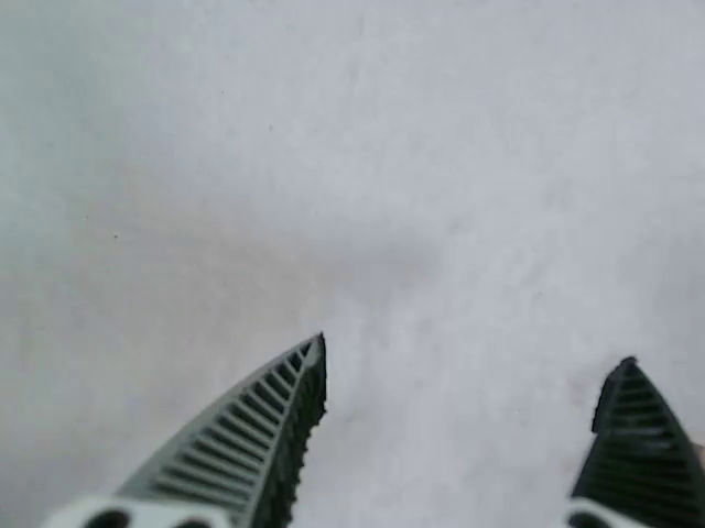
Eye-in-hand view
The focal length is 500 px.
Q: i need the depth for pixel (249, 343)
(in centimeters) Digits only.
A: 17.0
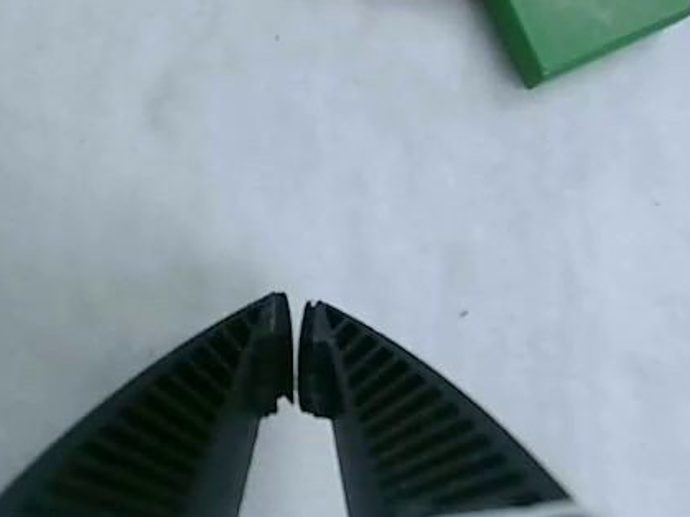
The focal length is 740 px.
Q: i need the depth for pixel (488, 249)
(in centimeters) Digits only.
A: 14.2
